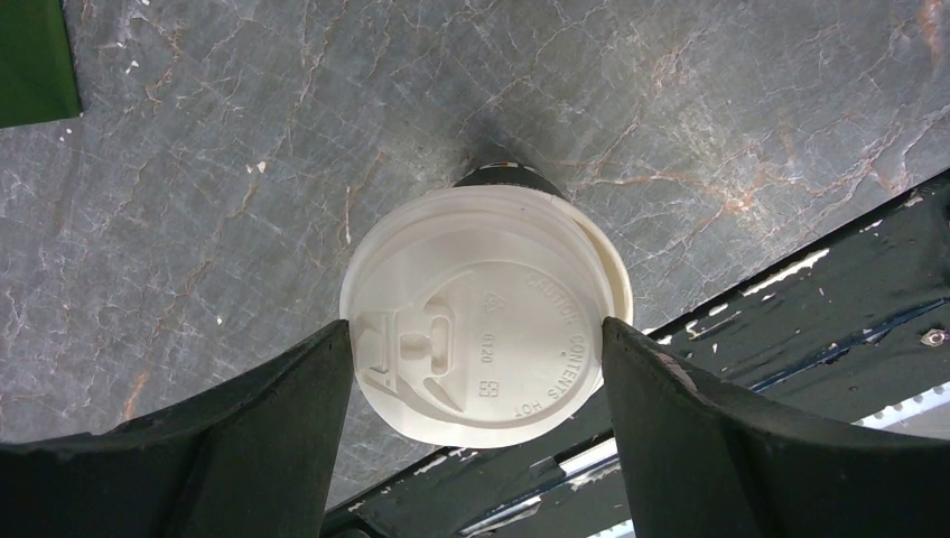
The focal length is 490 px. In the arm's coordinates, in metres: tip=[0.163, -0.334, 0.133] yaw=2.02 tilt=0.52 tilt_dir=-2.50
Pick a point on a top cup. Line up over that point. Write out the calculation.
Top cup: at (486, 283)
Going straight down, the gripper lands at: (476, 331)
Gap right in the picture ≈ 0.004 m
Gap up in the picture ≈ 0.017 m
Picture right, in the arm's axes = (cos(yaw), sin(yaw)) = (cos(2.02), sin(2.02)) = (-0.434, 0.901)
Picture up, in the arm's axes = (-sin(yaw), cos(yaw)) = (-0.901, -0.434)
Move = gap right × picture right + gap up × picture up = 0.004 × (-0.434, 0.901) + 0.017 × (-0.901, -0.434) = (-0.017, -0.004) m
New position = tip + move = (0.163, -0.334) + (-0.017, -0.004) = (0.146, -0.338) m
Length of the move = √((-0.017)² + (-0.004)²) = 0.017 m
Lined up before moving (within 0.02 m)? 0.017 < 0.02, so yes
